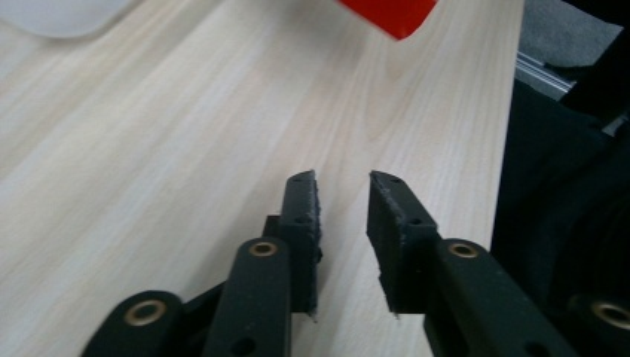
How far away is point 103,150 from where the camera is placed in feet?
0.42

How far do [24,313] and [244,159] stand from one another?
0.293ft

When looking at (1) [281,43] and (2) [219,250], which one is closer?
(2) [219,250]

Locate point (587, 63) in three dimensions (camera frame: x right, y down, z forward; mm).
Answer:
(1071, -455, 1259)

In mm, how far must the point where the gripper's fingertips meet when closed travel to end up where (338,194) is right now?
29

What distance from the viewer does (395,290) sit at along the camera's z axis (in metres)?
0.08

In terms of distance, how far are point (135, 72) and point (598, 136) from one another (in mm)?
356

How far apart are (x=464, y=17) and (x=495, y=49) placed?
3.0 cm

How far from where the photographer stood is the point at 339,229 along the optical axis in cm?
13.6

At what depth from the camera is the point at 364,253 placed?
0.438 ft

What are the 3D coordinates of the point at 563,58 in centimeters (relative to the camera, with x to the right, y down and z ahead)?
(96.6, -46.6, 124.2)

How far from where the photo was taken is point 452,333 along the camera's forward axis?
6.7 centimetres

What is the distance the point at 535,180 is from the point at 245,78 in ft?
0.75

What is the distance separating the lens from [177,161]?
0.439 ft

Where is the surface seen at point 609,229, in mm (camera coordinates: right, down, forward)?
(199, 34, 217)

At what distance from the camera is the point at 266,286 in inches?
2.38

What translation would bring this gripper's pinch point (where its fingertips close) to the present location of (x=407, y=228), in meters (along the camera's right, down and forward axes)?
(0.012, 0.004, -0.038)

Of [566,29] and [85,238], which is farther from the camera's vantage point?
[566,29]

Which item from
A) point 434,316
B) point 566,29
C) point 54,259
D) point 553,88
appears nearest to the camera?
point 434,316

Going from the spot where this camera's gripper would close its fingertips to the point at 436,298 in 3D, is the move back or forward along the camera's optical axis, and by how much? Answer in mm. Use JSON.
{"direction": "back", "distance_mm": 41}

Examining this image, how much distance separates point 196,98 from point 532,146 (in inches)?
10.11

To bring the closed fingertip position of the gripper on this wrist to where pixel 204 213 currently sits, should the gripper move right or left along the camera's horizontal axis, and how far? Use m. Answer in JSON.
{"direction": "left", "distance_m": 0.053}

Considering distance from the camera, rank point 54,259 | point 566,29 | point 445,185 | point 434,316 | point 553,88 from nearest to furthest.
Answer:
1. point 434,316
2. point 54,259
3. point 445,185
4. point 553,88
5. point 566,29

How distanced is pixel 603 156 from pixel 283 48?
0.27 metres

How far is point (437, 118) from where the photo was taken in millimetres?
170

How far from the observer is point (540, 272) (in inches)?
8.16
